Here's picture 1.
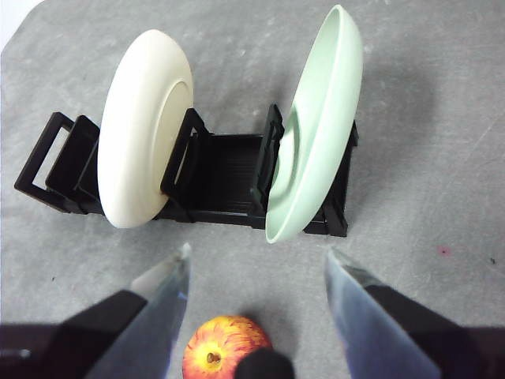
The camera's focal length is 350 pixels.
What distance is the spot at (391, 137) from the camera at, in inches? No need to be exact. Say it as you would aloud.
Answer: Fifteen inches
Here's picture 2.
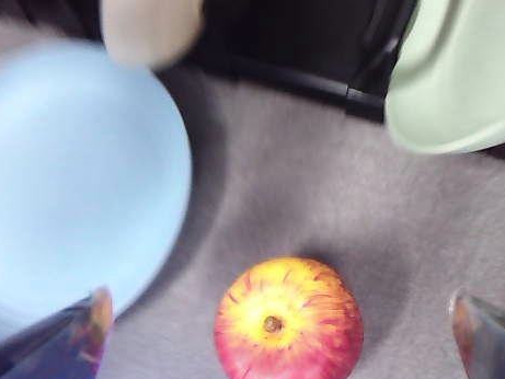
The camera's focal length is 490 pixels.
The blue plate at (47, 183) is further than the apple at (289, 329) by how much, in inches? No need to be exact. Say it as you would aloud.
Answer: Five inches
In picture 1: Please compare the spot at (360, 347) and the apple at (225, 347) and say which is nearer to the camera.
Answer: The spot at (360, 347)
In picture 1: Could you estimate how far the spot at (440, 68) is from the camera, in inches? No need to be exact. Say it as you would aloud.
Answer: Fifteen inches
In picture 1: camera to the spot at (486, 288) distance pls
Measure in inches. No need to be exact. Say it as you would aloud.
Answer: Eleven inches
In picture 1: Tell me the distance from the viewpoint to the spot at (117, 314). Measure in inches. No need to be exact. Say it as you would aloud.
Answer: Three inches
